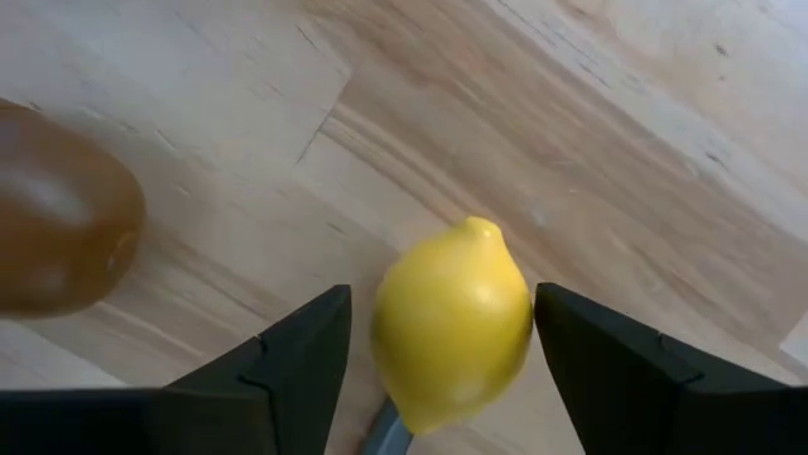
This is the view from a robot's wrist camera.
If you had to move the brown oval fruit seen at (71, 195) by hand to line it up with the gripper, which sideways direction in the image would you move it?
=> right
In image coordinates, is the brown oval fruit seen at (71, 195) located right or left of the yellow lemon-shaped fruit seen at (452, 315)?
=> left
Should the brown oval fruit seen at (71, 195) go down or up in the frame in order to reach the yellow lemon-shaped fruit seen at (452, 315)?
=> down
